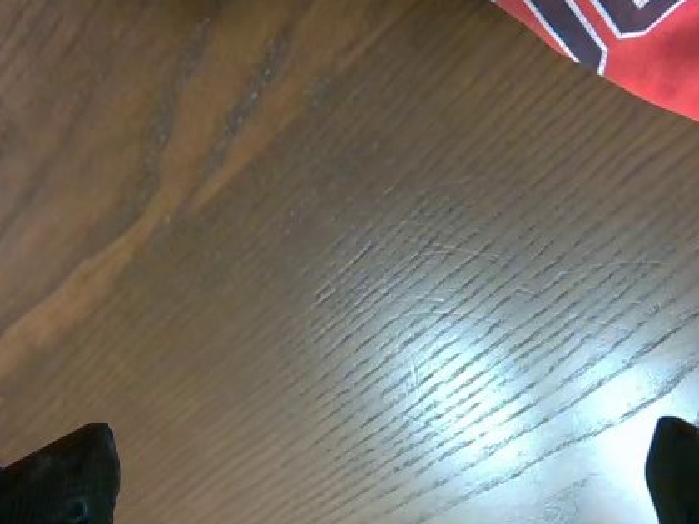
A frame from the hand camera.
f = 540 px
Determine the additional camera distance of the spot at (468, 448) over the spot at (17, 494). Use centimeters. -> 14.0 centimetres.
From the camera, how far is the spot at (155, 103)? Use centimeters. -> 19.7 centimetres.
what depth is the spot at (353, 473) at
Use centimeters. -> 23.1 centimetres.
